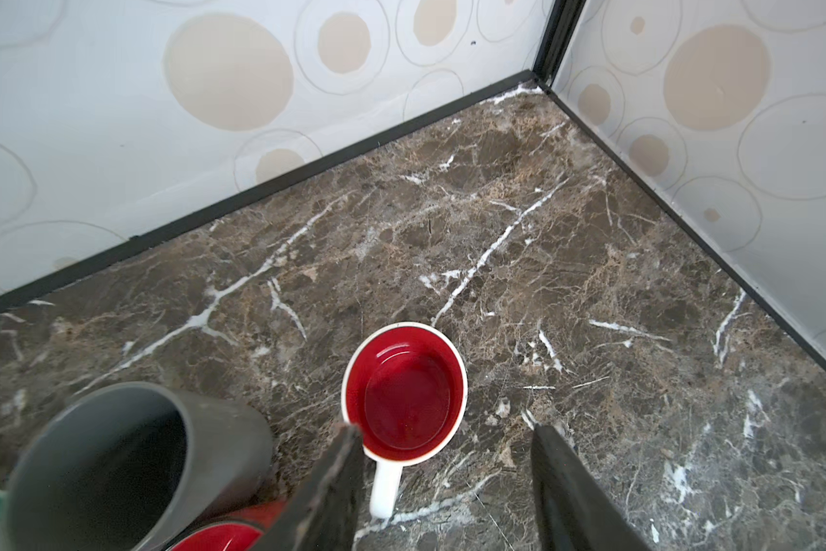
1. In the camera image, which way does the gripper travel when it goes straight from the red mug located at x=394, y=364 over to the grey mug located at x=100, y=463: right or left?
left
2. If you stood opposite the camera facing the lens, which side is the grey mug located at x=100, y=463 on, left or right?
right
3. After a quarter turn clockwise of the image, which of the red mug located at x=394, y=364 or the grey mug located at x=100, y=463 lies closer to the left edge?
the grey mug
